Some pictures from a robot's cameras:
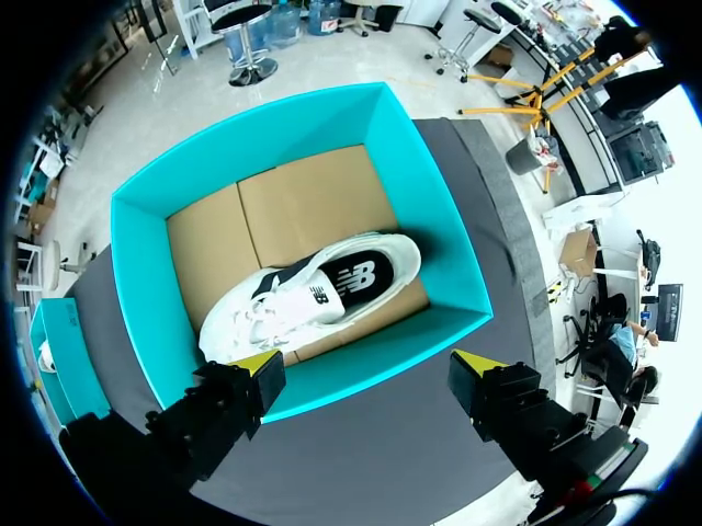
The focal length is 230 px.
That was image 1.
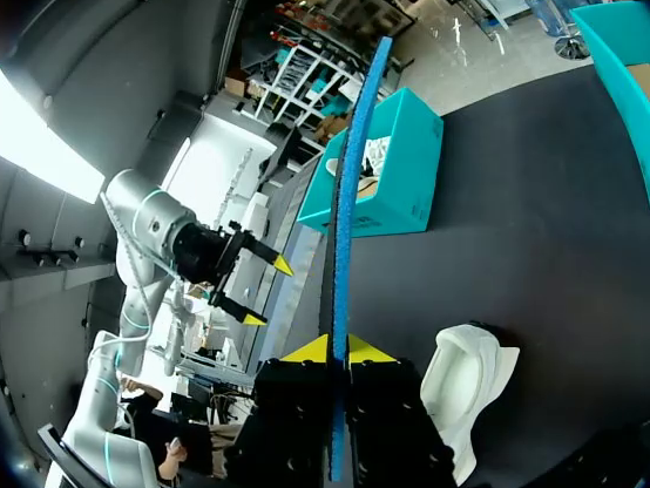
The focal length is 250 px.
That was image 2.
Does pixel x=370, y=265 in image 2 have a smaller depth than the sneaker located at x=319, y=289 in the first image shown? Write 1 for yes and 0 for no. 0
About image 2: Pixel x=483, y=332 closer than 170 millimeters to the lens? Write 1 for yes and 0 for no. 0
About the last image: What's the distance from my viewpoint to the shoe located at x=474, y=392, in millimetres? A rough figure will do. 189 millimeters.
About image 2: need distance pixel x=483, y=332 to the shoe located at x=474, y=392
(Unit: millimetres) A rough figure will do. 68 millimeters.
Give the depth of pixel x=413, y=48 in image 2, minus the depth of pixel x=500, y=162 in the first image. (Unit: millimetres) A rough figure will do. 2337 millimeters.
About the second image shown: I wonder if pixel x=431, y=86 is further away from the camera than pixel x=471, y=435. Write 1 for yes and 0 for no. 1
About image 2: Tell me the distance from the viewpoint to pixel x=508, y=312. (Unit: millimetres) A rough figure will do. 252 millimeters.
